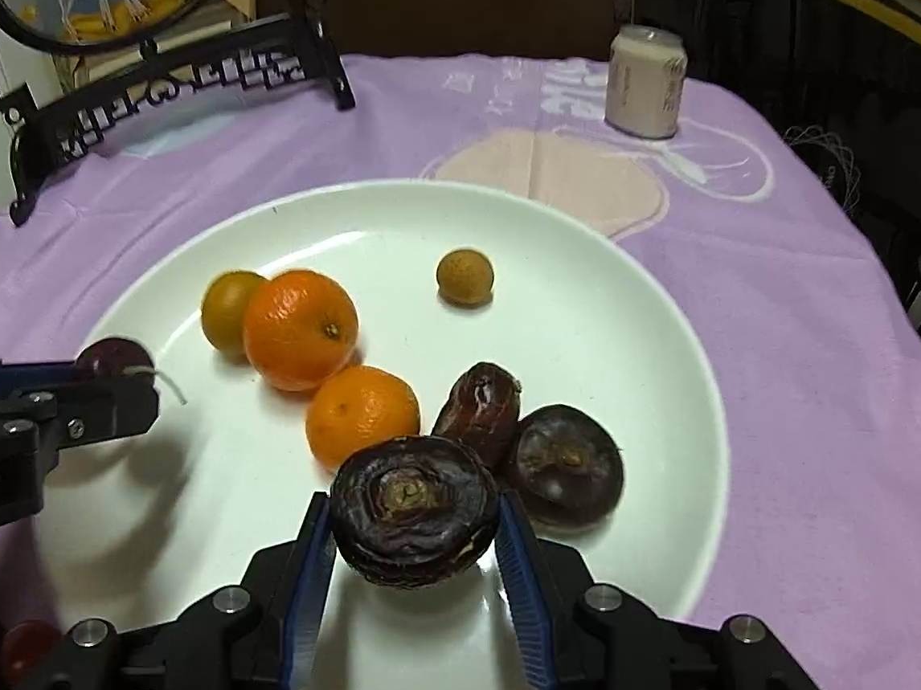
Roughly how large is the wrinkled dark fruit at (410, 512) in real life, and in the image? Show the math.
Physical size ≈ 3.8 cm
Edges: (330, 512), (497, 512)
Size in the image = 497 - 330 = 167 px
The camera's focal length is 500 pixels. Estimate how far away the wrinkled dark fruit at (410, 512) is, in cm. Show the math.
Distance from the camera = focal length * physical size / size in the image = 500 * 3.8 / 167 = 11.4 cm
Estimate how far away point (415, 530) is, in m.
0.105
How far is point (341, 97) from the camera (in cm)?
41.0
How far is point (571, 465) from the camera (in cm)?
14.2
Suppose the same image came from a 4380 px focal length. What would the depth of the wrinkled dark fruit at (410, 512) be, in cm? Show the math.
Distance from the camera = focal length * physical size / size in the image = 4380 * 3.8 / 167 = 99.7 cm
